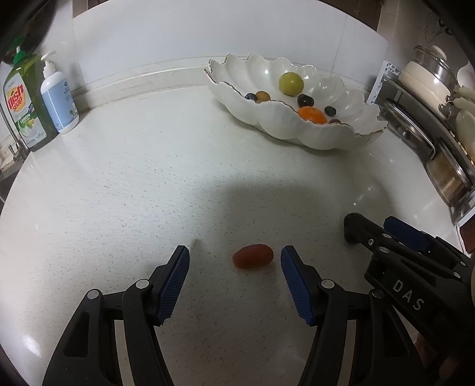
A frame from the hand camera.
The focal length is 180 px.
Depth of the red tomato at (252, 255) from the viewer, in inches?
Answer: 4.9
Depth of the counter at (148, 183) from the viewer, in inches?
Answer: 6.7
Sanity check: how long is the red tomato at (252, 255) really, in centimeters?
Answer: 3.0
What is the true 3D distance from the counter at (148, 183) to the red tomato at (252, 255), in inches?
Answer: 4.9
